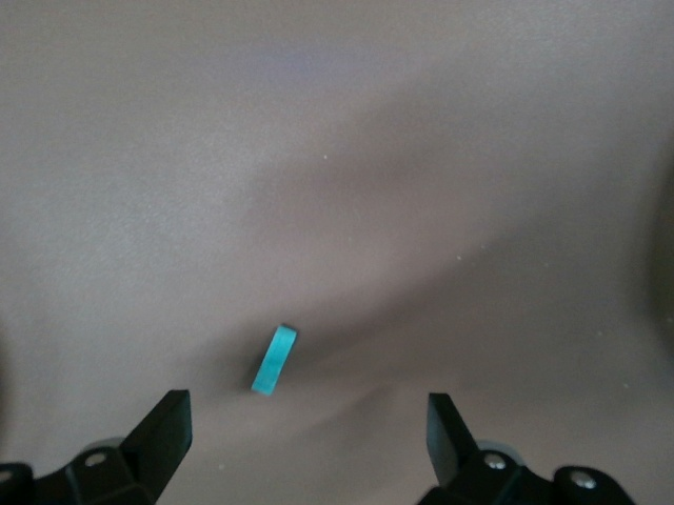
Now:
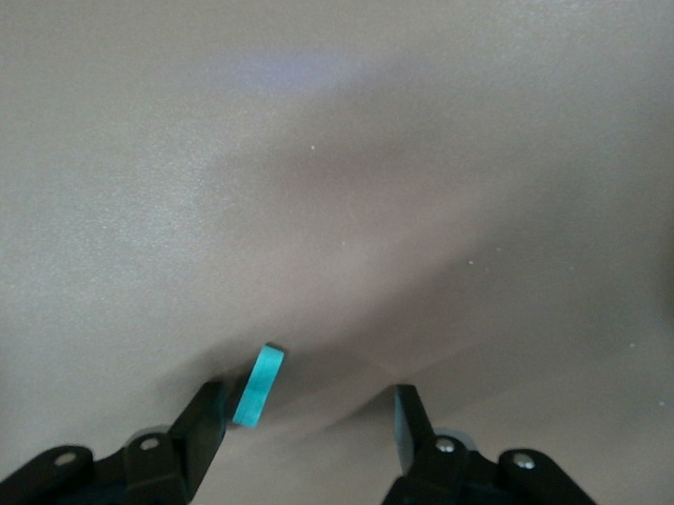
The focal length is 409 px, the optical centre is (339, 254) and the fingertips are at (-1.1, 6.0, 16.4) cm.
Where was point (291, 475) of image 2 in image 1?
[302, 437]
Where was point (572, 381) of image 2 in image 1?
[548, 364]
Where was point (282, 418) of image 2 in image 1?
[294, 388]
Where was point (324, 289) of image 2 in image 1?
[333, 278]
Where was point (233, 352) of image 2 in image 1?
[253, 331]
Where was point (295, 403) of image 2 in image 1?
[305, 375]
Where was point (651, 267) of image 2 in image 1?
[617, 266]
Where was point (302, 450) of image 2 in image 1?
[313, 414]
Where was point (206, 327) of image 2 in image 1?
[231, 308]
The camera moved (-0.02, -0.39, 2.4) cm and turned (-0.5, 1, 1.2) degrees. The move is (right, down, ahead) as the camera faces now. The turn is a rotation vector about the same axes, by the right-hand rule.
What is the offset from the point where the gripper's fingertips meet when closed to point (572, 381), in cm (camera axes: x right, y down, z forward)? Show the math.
Same point in image 1: (548, 364)
Lens distortion: small
With the camera's turn undone = (548, 364) rotated by (0.5, -1, -1.2) degrees = (541, 355)
Shift in x = 541 - 572 = -31 px
Pixels from centre = 541 - 339 = 202 px
Depth = (focal length × move right - pixels from centre × move ahead) / shift = (409 × (-0.02) - 202 × 2.4) / (-31) = (-8.18 - 484.8) / (-31) = -492.98 / (-31) = 15.9 cm
Right of the camera ≈ 9.2 cm
Down from the camera ≈ 5.0 cm
From the fingertips = (right, down, depth) - fingertips = (9.2, 5.0, 15.9) - (-1.1, 6.0, 16.4) = (10.3, -1.0, -0.5) cm
Between the fingers? no
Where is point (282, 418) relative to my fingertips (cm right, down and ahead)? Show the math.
Same point in image 1: (294, 388)
Lens distortion: small
With the camera's turn undone = (294, 388) rotated by (0.5, -1, -1.2) degrees = (290, 385)
Shift in y = 385 - 418 = -33 px
Pixels from centre = 385 - 254 = 131 px
Depth = (focal length × move down - pixels from centre × move ahead) / shift = (409 × (-0.39) - 131 × 2.4) / (-33) = (-159.51 - 314.4) / (-33) = -473.91 / (-33) = 14.4 cm
Right of the camera = (x - centre x) × depth / focal length = (282 - 339) × 14.4 / 409 = -2.0 cm
Down from the camera = (y - centre y) × depth / focal length = (418 - 254) × 14.4 / 409 = 5.8 cm
From the fingertips = (right, down, depth) - fingertips = (-2.0, 5.8, 14.4) - (-1.1, 6.0, 16.4) = (-0.9, -0.2, -2.0) cm
Between the fingers? yes
